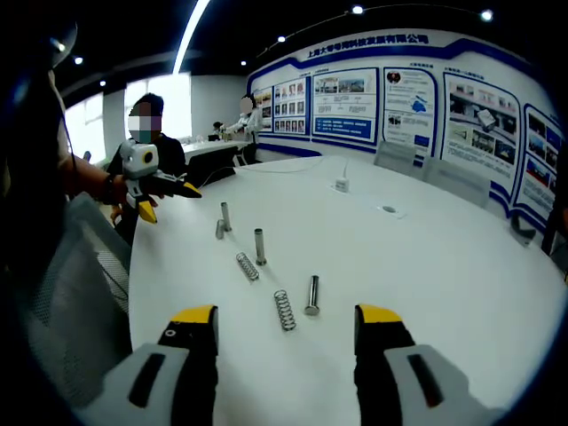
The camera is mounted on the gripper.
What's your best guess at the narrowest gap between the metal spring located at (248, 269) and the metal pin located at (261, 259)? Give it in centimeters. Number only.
1
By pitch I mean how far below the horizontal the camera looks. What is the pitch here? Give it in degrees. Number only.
26
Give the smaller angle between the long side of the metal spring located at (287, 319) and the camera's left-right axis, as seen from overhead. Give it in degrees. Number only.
77
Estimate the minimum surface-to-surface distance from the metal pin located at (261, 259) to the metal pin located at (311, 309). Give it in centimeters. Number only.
8
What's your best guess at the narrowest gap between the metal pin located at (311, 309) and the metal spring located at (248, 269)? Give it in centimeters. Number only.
7
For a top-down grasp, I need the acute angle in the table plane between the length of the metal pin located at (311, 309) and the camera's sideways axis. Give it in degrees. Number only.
83
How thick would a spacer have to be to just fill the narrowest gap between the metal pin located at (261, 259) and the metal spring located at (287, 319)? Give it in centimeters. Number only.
6
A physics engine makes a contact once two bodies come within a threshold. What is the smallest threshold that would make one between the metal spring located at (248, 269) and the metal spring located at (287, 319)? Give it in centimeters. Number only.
4
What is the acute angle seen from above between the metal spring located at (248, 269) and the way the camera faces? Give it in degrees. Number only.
35
